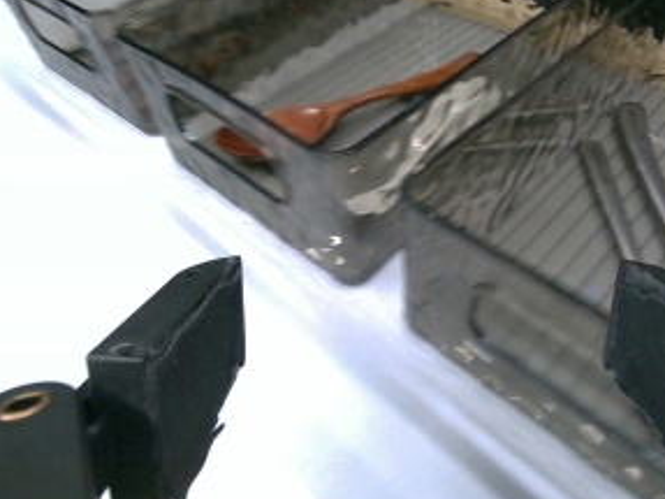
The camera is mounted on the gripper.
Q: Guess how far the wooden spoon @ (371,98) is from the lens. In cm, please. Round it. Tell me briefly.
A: The estimated depth of the wooden spoon @ (371,98) from the camera is 30 centimeters.
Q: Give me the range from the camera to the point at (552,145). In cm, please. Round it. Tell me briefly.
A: The range from the camera to the point at (552,145) is 24 centimeters.
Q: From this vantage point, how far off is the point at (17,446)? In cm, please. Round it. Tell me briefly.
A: The point at (17,446) sits 6 centimeters from the camera.
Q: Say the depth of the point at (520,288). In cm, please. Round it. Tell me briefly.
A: The estimated depth of the point at (520,288) from the camera is 14 centimeters.
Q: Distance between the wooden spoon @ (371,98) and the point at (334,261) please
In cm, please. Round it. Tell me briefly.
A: Measured point to point, the wooden spoon @ (371,98) and the point at (334,261) are 13 centimeters apart.
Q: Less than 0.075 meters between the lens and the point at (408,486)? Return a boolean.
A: False
